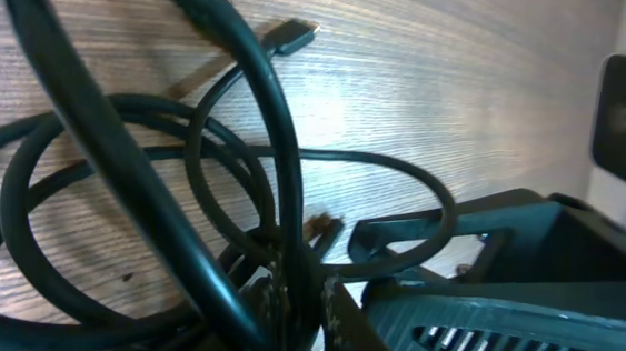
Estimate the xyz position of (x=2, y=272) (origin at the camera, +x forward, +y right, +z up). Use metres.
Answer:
(0.117, -0.104, -0.033)

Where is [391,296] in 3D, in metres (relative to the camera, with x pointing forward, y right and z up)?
(0.104, 0.022, -0.034)

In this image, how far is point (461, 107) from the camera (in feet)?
1.04

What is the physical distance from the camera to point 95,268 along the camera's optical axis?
0.450 feet

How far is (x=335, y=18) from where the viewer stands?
0.20 m

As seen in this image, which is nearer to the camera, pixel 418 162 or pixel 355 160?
pixel 355 160

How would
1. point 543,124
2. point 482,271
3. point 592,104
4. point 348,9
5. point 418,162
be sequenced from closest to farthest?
point 482,271 → point 348,9 → point 418,162 → point 543,124 → point 592,104

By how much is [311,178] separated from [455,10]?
0.19 metres

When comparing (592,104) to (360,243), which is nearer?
(360,243)

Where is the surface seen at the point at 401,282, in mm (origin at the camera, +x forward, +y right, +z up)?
(109, 27, -32)

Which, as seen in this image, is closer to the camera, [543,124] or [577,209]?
[577,209]

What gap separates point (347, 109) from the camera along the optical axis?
0.717ft

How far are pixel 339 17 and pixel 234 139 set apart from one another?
0.10 meters

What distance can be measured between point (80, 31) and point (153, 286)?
104 mm

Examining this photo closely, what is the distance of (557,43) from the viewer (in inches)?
18.33

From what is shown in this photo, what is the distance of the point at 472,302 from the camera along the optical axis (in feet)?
0.32

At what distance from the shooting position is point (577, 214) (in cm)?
13.5

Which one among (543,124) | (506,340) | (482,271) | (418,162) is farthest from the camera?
(543,124)

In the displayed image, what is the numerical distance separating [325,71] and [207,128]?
0.261 ft

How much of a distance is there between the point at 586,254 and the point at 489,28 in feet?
0.88

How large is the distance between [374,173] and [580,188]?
0.68 meters

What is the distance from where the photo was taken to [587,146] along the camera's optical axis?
2.288 feet

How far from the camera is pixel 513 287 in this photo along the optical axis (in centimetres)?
10.1
